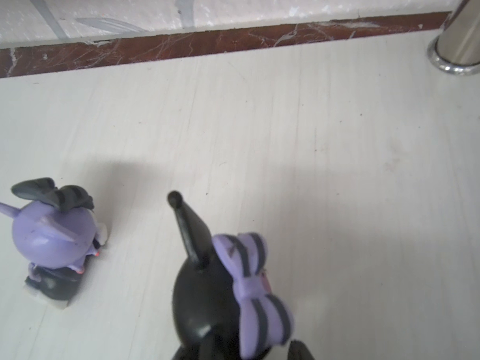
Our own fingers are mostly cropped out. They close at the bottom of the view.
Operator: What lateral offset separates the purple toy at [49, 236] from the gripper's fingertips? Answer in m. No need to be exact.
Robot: 0.09 metres left.
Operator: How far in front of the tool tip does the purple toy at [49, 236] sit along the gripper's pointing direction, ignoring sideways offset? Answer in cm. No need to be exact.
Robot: About 4 centimetres along the axis.
